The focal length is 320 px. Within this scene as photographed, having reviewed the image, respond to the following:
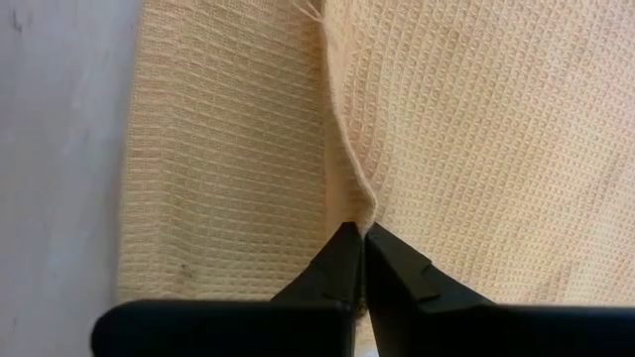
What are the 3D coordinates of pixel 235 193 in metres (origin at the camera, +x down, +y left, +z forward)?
(0.004, 0.029, 0.111)

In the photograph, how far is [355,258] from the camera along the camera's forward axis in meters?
0.077

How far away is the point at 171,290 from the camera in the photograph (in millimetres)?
114

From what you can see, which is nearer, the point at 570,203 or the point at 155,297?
the point at 155,297

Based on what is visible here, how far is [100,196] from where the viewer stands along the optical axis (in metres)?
0.100

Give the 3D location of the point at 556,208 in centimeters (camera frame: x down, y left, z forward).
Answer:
(1.2, -11.1, 15.0)

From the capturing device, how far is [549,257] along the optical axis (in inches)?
6.08

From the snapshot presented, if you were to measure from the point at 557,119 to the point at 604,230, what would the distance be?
0.070 m

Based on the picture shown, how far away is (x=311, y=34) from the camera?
0.344 ft

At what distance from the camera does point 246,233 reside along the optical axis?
4.60 inches

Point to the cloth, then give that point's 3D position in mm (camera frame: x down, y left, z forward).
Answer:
(347, 187), at (2, -10, 116)

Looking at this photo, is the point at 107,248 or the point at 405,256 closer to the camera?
the point at 405,256

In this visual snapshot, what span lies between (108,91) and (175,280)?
0.065 m

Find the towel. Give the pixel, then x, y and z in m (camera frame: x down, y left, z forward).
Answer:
(359, 212), at (0.011, -0.014, 0.115)

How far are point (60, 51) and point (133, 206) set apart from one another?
48 mm

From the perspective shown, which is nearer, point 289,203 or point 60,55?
point 60,55

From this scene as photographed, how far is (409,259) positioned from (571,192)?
12.2cm

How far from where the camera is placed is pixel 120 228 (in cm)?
10.4

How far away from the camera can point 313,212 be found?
0.393 ft
